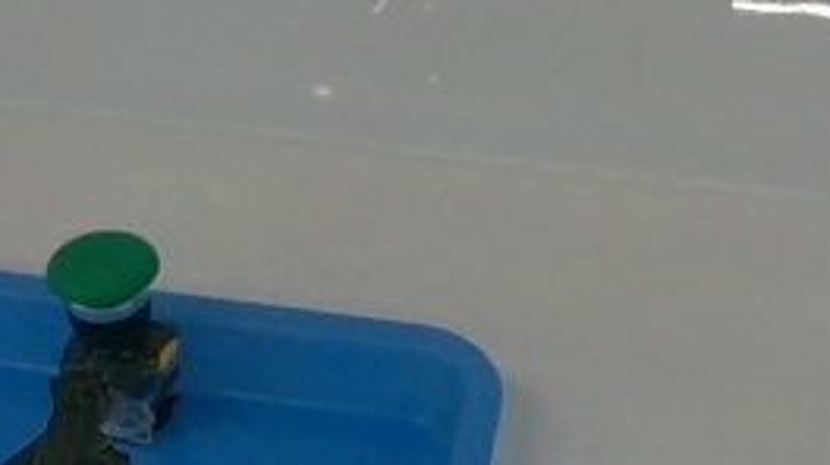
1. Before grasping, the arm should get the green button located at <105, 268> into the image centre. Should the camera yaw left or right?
left
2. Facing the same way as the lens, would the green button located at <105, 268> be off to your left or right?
left
